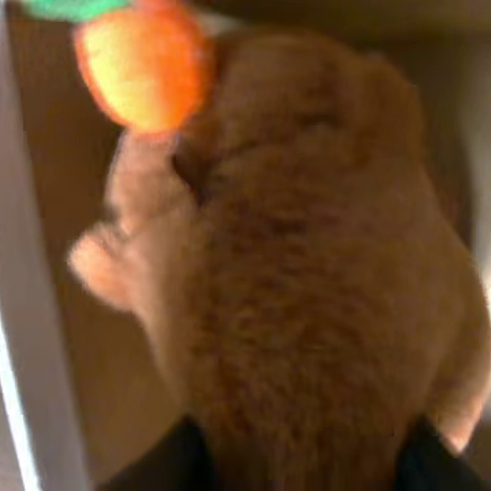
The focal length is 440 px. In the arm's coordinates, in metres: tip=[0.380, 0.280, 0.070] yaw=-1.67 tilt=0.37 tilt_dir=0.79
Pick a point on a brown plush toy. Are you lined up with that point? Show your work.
Brown plush toy: pixel (307, 274)
Going straight down, the gripper lands at: (361, 297)
Gap right in the picture ≈ 0.006 m, ignoring height (the point only appears left of the landing spot because of the viewpoint)
Gap up in the picture ≈ 0.035 m
Picture right, in the arm's axes = (cos(yaw), sin(yaw)) = (cos(-1.67), sin(-1.67)) = (-0.099, -0.995)
Picture up, in the arm's axes = (-sin(yaw), cos(yaw)) = (0.995, -0.099)
Move = gap right × picture right + gap up × picture up = 0.006 × (-0.099, -0.995) + 0.035 × (0.995, -0.099) = (0.034, -0.009) m
Target = tip + move = (0.380, 0.280) + (0.034, -0.009) = (0.414, 0.271) m
Distance to move = √(0.034² + (-0.009)²) = 0.035 m
Lined up (within 0.02 m)? 0.035 ≥ 0.02, so no
